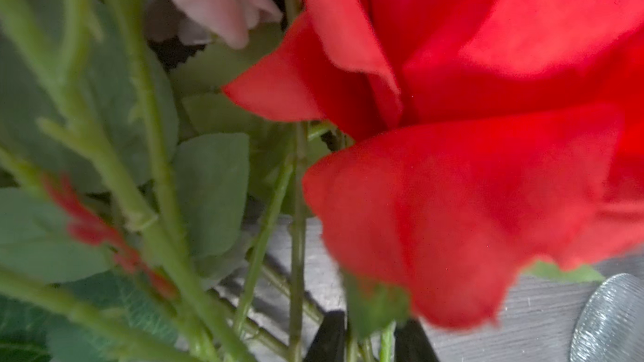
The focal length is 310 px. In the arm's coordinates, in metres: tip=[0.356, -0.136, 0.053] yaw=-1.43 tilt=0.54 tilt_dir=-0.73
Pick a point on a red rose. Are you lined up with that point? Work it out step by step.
Red rose: pixel (501, 39)
Going straight down, the gripper lands at: (322, 269)
Error right in the image ≈ 0.000 m
Error up in the image ≈ 0.071 m
Image right, in the arm's axes = (cos(yaw), sin(yaw)) = (cos(-1.43), sin(-1.43)) = (0.140, -0.990)
Image up, in the arm's axes = (-sin(yaw), cos(yaw)) = (0.990, 0.140)
Move = error right × image right + error up × image up = 0.000 × (0.140, -0.990) + 0.071 × (0.990, 0.140) = (0.070, 0.010) m
Target = tip + move = (0.356, -0.136) + (0.070, 0.010) = (0.426, -0.126) m
Length of the move = √(0.070² + 0.010²) = 0.071 m
Lined up (within 0.02 m)? 0.071 ≥ 0.02, so no
